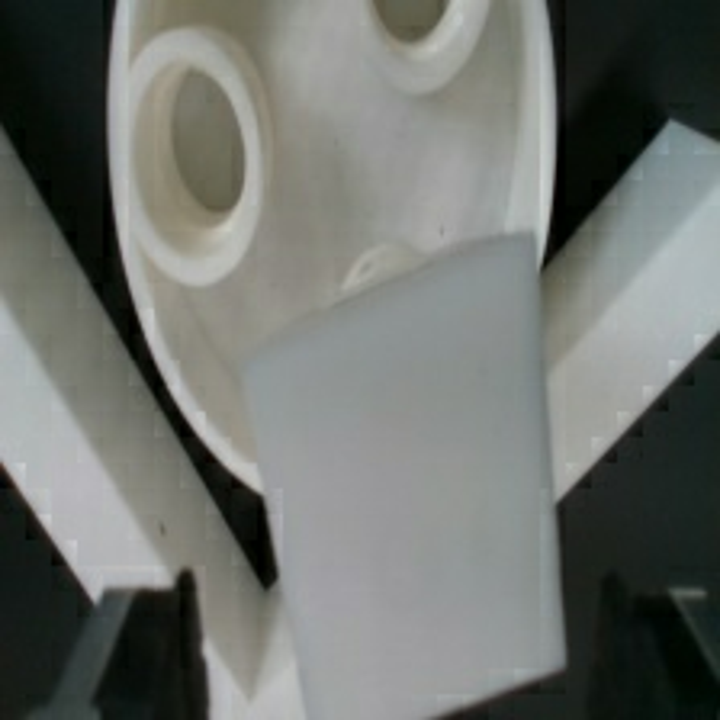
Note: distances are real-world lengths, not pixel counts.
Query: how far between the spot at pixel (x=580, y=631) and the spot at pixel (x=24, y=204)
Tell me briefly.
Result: About 192 millimetres apart.
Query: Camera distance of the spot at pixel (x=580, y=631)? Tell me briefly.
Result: Around 184 millimetres.
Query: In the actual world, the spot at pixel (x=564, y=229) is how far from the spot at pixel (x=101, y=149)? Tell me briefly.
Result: Just about 134 millimetres.
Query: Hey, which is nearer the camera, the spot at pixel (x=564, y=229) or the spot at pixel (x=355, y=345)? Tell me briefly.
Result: The spot at pixel (x=355, y=345), it seems.
